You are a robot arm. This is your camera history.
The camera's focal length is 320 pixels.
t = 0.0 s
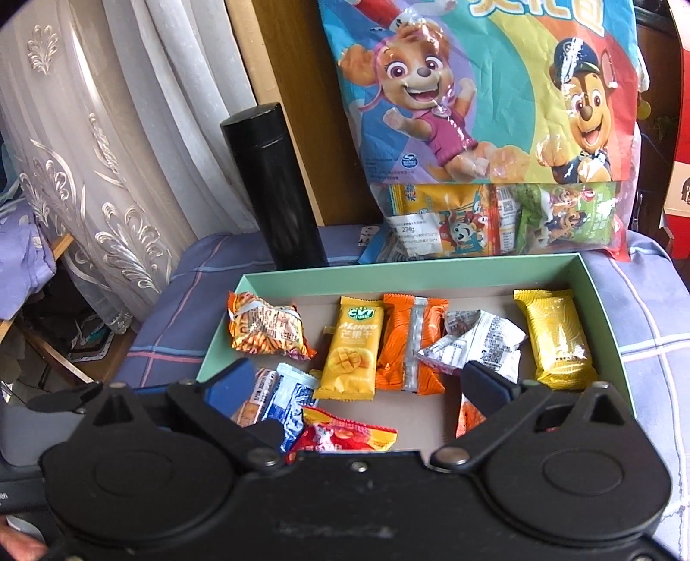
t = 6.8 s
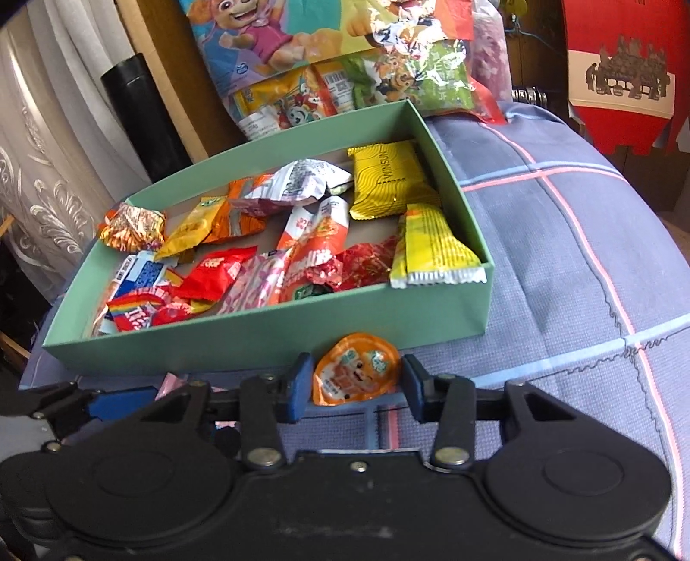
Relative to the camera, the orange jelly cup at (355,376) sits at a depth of 13.8cm.
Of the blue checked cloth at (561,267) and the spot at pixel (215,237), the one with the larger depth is the spot at pixel (215,237).
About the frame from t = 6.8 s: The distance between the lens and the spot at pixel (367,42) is 27.2cm.
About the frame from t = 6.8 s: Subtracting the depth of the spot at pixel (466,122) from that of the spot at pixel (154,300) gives -10.8cm.
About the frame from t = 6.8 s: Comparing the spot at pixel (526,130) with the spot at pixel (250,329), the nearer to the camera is the spot at pixel (250,329).
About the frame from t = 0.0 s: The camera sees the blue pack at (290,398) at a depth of 26.9cm.
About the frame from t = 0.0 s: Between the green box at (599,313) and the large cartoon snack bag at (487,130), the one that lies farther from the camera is the large cartoon snack bag.
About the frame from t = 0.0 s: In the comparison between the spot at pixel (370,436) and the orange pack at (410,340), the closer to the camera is the spot at pixel (370,436).
